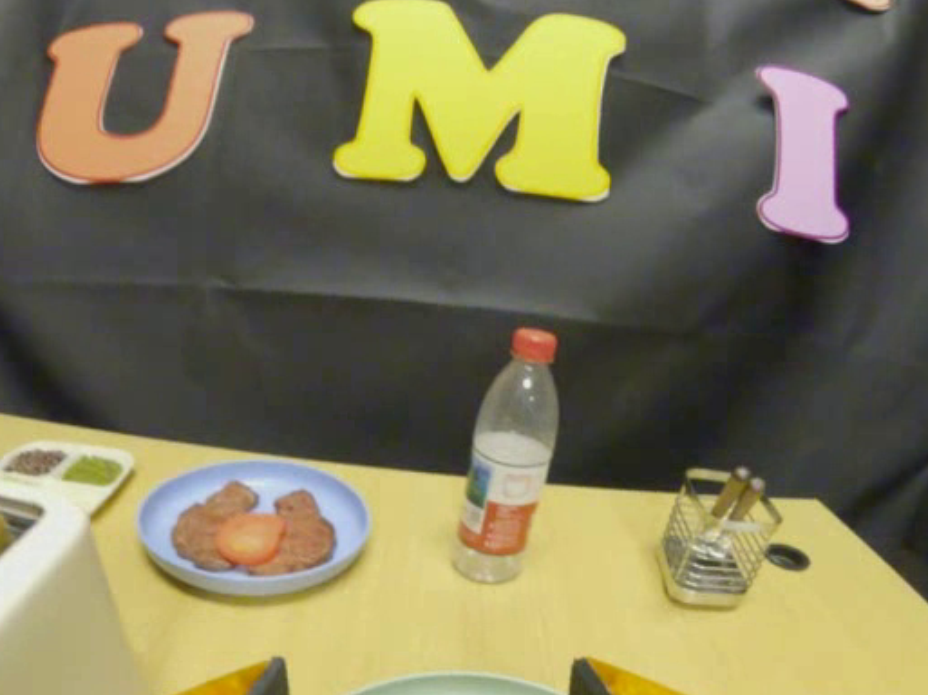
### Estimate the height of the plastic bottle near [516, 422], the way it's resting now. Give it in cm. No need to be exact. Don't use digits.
twenty-three centimetres

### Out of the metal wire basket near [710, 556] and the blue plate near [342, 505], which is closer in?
the metal wire basket

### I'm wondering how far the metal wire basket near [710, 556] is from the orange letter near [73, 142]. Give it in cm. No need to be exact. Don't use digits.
ninety-five centimetres

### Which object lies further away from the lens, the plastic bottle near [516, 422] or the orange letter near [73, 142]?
the orange letter

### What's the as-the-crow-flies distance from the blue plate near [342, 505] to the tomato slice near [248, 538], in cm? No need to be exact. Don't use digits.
eleven centimetres

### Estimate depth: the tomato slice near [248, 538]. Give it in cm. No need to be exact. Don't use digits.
forty-four centimetres

